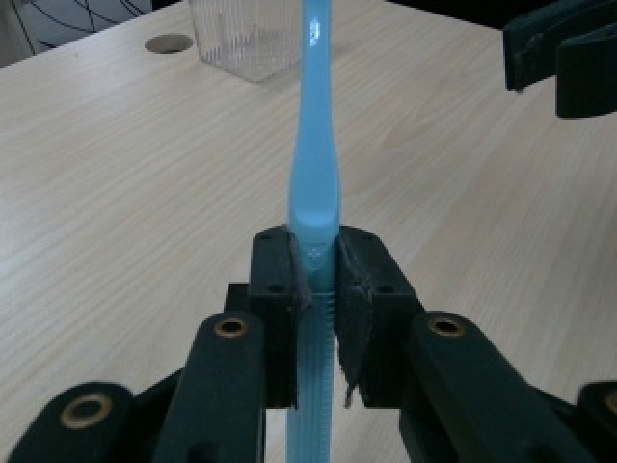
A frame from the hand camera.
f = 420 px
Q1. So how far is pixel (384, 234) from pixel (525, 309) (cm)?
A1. 8

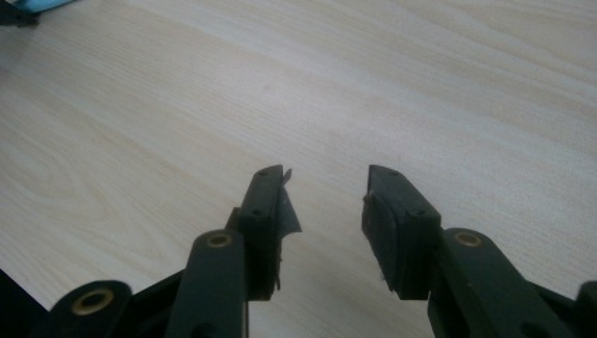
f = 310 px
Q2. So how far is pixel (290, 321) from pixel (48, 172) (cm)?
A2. 19

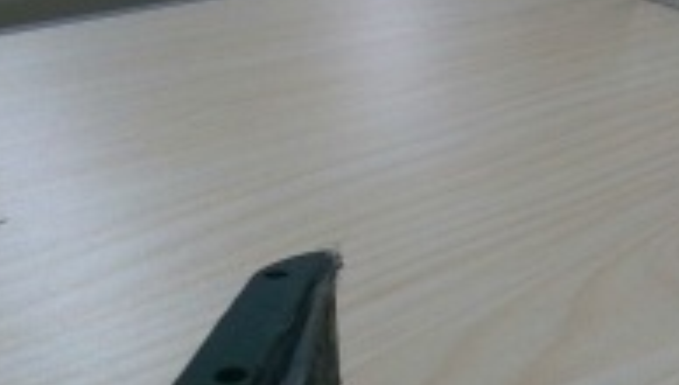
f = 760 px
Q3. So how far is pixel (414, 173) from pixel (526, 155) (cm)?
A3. 4

